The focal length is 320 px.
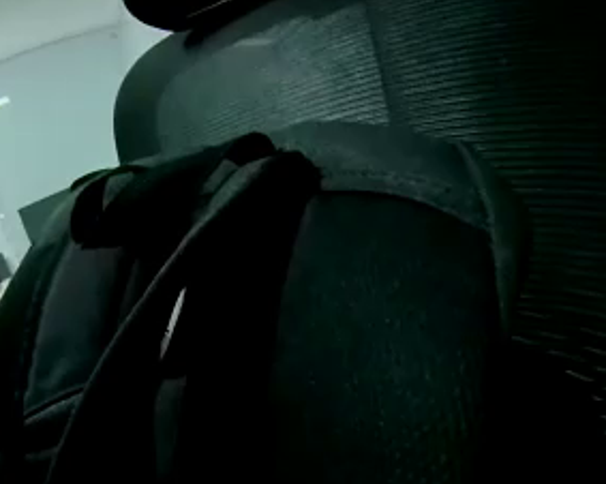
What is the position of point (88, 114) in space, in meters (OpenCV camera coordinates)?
(-1.665, -1.079, 2.295)

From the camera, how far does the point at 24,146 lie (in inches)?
82.06

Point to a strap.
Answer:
(165, 281)

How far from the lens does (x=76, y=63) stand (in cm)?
219.5

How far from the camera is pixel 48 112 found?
7.041 ft

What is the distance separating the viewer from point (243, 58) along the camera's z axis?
0.887 feet

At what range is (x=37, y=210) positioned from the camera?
209.0 centimetres

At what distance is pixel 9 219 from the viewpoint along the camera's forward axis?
6.795 ft

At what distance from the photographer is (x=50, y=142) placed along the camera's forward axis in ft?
7.14

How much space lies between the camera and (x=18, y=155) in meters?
2.07
